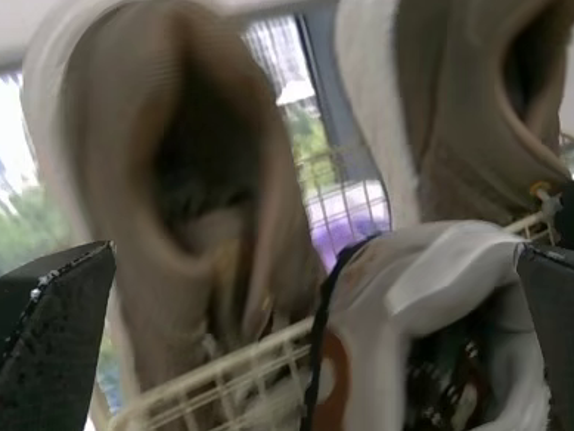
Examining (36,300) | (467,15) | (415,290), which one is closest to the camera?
(36,300)

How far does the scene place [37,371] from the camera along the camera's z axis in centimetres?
7.0

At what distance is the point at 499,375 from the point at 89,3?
0.553ft

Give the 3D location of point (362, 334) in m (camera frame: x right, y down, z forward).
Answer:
(0.018, 0.028, 0.139)

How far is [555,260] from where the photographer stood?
9.3cm

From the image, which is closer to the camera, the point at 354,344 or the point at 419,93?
the point at 354,344

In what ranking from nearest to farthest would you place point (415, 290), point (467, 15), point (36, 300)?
point (36, 300), point (415, 290), point (467, 15)

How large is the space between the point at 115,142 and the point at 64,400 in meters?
0.10

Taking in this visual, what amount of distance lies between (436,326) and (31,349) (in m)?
0.09

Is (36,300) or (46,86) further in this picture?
(46,86)

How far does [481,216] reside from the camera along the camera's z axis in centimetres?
22.3

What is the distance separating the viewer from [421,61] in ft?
0.75

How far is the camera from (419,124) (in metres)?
0.23

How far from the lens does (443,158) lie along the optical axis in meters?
0.22

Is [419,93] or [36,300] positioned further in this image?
[419,93]

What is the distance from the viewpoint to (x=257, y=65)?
0.18 metres

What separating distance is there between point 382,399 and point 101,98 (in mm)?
112

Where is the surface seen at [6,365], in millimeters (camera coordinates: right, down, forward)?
(-31, 17, 64)

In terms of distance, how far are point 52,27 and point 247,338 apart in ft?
0.41

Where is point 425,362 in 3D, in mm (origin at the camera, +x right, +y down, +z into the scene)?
(32, 34, 135)

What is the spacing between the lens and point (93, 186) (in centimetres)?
16.6

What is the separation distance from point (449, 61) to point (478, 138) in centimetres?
3.1

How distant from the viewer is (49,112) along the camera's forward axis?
170mm
